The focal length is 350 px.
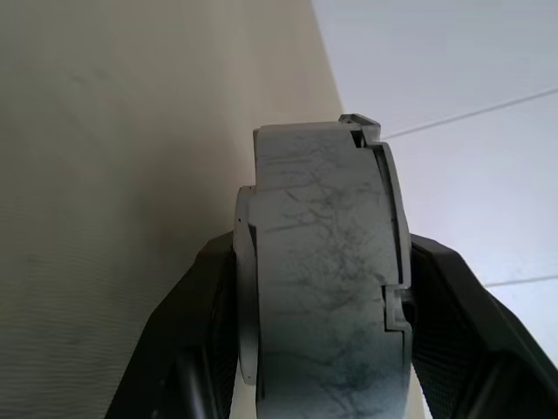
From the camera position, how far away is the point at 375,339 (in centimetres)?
6.6

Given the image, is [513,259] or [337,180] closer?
[337,180]

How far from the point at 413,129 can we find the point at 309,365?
573 millimetres

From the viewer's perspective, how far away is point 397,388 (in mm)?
68

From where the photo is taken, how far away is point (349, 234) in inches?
2.78

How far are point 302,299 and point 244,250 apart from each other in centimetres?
1.8

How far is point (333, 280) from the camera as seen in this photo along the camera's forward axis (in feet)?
0.22

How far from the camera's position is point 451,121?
550 mm

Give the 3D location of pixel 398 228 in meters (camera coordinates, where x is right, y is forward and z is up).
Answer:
(0.025, 0.072, -0.003)

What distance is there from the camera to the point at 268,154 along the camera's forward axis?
0.08 metres

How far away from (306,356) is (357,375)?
11 mm

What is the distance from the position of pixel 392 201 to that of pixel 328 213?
1.5 cm

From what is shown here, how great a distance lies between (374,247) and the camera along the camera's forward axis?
7.0 centimetres

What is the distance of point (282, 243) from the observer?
0.07 m

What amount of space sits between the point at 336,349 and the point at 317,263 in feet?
0.06

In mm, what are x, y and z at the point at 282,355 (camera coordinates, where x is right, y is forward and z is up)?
(0, 65, -27)

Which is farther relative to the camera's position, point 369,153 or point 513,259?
point 513,259

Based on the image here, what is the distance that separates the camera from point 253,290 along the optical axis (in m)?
0.07

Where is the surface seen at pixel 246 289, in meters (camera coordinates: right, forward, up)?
(-0.007, 0.074, -0.017)

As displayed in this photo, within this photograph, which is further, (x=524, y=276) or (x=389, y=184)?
(x=524, y=276)
